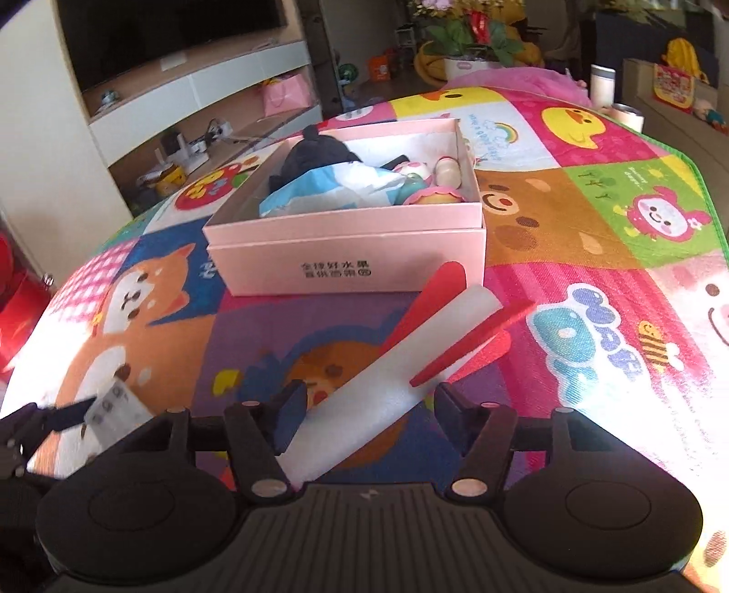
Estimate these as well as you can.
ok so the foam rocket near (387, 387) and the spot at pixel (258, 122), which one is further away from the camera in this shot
the spot at pixel (258, 122)
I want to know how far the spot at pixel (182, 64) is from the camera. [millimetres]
1201 mm
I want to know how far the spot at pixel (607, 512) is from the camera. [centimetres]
4.0 cm
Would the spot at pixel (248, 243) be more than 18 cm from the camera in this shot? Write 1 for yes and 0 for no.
1
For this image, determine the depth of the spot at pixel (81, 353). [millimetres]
261 mm
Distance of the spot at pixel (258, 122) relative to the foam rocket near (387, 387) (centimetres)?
232.4 cm
